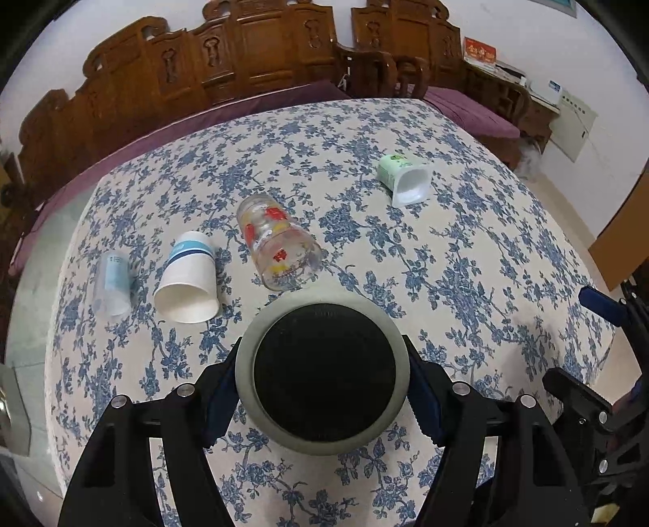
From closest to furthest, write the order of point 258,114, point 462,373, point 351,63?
point 462,373 < point 258,114 < point 351,63

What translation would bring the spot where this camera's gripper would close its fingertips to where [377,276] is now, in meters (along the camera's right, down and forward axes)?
(0.059, -0.034, 0.140)

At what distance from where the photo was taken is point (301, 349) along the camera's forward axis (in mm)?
89

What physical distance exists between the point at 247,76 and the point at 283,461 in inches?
53.20

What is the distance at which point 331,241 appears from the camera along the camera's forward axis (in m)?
0.296

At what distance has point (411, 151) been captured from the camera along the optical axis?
16.20 inches

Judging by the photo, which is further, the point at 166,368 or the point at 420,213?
the point at 420,213

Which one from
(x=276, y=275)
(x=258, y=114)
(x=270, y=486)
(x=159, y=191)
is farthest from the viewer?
(x=258, y=114)

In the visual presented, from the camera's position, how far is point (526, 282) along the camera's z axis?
0.848 feet

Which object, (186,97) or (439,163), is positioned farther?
(186,97)

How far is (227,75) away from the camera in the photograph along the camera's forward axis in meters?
0.831

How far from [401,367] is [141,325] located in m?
0.301

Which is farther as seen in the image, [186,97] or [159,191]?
[186,97]

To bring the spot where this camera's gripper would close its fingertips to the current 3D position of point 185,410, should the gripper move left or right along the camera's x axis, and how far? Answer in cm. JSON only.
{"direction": "left", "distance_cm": 4.4}

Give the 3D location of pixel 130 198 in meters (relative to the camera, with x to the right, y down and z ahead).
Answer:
(-0.400, -0.159, 0.383)

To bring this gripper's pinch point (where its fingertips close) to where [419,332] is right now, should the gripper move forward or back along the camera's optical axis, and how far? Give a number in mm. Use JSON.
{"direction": "forward", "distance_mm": 105}

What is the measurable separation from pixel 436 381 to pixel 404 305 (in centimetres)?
17.7

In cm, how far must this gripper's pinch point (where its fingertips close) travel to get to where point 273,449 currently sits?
14.0

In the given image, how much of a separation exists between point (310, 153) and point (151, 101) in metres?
1.119

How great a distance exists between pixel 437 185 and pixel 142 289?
0.467 metres

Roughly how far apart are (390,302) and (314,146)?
0.325 m

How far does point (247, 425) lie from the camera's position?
193 millimetres

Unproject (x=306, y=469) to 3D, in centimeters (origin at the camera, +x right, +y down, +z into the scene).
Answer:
(-1.6, 17.2, 17.1)

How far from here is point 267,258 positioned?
0.738 ft

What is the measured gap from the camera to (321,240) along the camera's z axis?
0.299 m

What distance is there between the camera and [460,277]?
10.50 inches

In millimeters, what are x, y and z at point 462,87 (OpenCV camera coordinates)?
(850, -1159, 1025)
